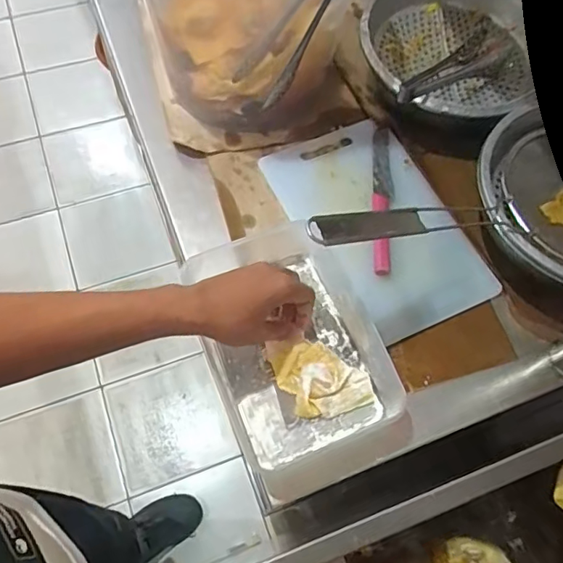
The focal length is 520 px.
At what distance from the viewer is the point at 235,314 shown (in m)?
0.471

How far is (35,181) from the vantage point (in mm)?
1822

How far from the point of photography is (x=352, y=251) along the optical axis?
0.622m

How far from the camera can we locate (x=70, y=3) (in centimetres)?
229.0

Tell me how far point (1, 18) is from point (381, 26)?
2.061m

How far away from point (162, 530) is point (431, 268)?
1.003 metres

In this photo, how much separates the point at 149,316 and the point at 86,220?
1.498 metres

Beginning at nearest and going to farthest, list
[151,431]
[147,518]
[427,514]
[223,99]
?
[427,514], [223,99], [147,518], [151,431]

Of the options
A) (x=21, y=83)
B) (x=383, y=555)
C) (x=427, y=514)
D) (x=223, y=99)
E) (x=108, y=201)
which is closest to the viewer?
(x=427, y=514)

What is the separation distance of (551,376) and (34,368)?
55.7cm

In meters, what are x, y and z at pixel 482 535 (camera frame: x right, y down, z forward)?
(0.237, 0.300, 0.620)

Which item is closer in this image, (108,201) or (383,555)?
(383,555)

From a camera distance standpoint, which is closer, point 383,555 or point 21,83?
point 383,555

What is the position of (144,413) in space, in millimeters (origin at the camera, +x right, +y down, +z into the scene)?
(-374, 360, 1435)

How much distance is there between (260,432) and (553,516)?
15.31 inches

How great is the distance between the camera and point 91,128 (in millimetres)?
1896

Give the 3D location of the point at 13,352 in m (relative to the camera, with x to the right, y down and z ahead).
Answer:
(-0.196, 0.052, 0.383)

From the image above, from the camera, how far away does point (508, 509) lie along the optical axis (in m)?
0.630

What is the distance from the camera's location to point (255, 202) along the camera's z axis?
68.2 cm

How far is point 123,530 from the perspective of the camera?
4.121 feet

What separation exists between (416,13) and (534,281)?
452 millimetres

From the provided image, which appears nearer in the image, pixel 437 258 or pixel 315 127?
pixel 437 258

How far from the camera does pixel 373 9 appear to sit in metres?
0.755
